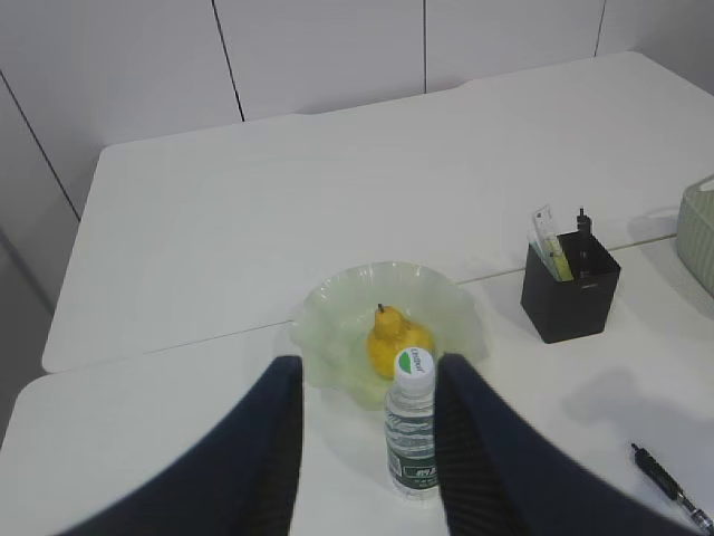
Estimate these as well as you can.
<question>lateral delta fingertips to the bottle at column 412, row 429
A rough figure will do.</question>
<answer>right: 4 cm</answer>
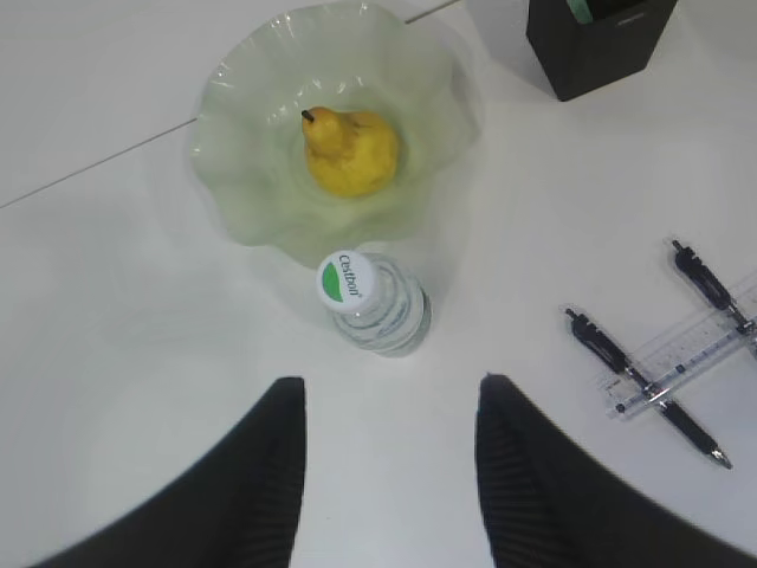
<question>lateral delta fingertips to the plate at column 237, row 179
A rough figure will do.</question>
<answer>left: 12 cm</answer>
